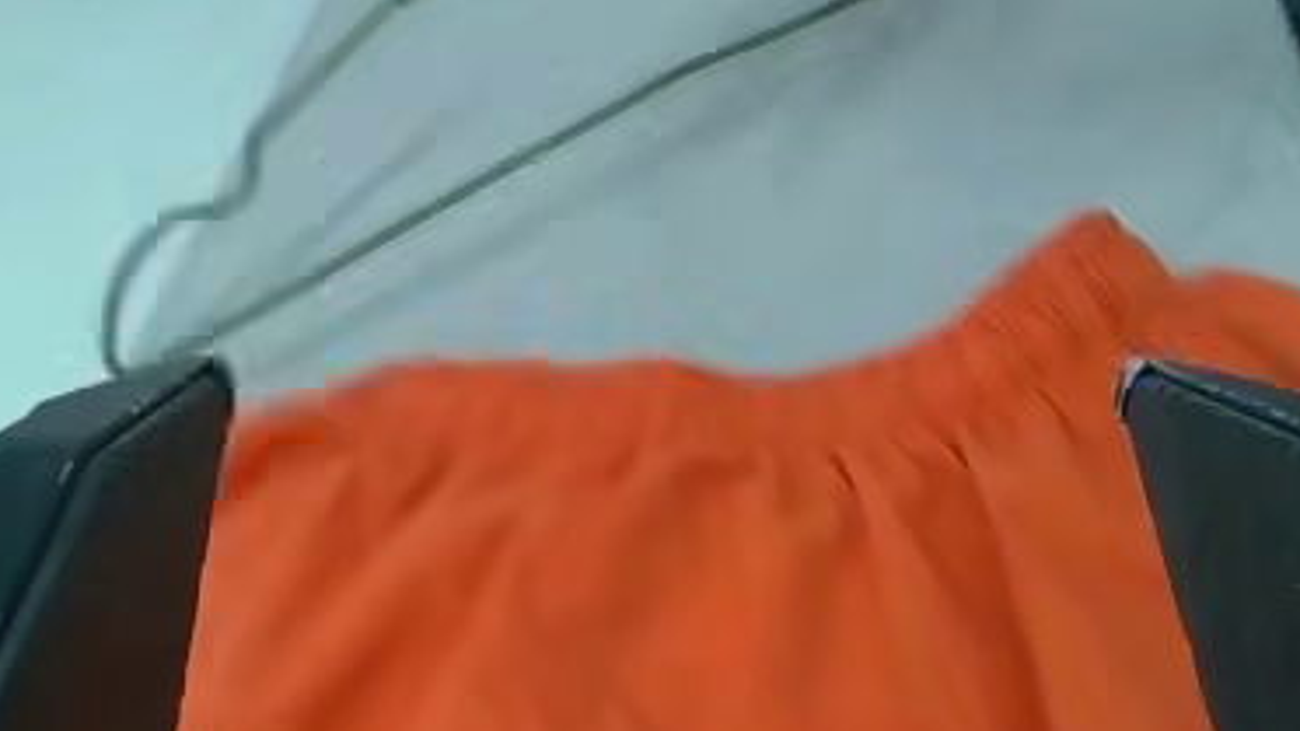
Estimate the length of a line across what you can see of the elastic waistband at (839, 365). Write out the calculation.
Actual size ~ 17.9 cm
Endpoints: (453, 451), (1170, 293)
Apparent size = sqrt((1170 - 453)**2 + (451 - 293)**2) = 734 px
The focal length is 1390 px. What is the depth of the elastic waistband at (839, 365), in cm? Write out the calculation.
Distance = focal length * actual size / apparent size = 1390 * 17.9 / 734 = 33.9 cm
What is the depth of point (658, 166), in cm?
45.5
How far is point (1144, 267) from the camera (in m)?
0.320
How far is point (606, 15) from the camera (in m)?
0.542
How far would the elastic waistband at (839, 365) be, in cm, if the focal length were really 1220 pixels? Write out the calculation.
Distance = focal length * actual size / apparent size = 1220 * 17.9 / 734 = 29.8 cm
